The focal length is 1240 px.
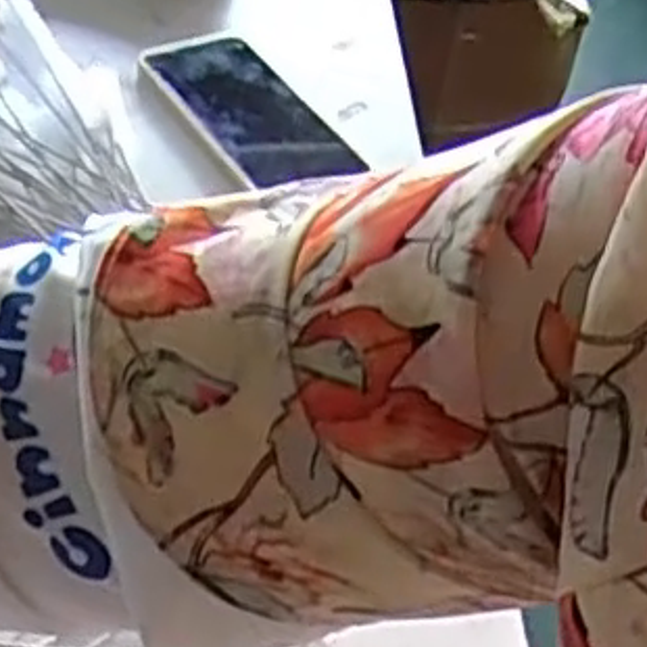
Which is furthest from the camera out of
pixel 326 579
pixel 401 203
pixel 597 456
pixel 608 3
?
pixel 608 3

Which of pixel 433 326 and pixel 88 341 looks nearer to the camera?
pixel 433 326

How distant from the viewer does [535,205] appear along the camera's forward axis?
22.7 cm

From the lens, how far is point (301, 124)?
732 mm

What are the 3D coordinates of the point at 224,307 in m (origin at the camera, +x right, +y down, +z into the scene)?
(-0.020, -0.003, 0.250)

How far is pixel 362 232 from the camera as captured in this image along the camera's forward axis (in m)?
0.24

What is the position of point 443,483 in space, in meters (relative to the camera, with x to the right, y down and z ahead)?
(0.023, 0.030, 0.238)

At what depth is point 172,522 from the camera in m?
0.26

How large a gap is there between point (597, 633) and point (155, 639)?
0.354 feet

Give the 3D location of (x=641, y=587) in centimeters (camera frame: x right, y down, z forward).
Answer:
(5.3, 4.4, 21.5)

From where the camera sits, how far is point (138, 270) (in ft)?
0.85

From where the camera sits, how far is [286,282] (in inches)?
9.66

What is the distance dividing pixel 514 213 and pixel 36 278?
0.11 meters

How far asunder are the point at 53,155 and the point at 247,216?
1.211 ft

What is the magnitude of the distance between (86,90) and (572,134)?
457 millimetres

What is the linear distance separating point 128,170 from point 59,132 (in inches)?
1.72

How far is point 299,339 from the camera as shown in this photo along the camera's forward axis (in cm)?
24.1

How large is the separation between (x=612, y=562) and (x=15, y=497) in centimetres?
13.4

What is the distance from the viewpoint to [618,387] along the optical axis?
214mm

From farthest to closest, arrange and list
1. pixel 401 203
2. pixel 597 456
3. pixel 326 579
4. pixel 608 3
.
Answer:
pixel 608 3 → pixel 326 579 → pixel 401 203 → pixel 597 456

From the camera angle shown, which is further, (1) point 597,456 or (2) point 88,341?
(2) point 88,341

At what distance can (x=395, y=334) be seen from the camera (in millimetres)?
231

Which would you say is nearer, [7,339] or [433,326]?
[433,326]
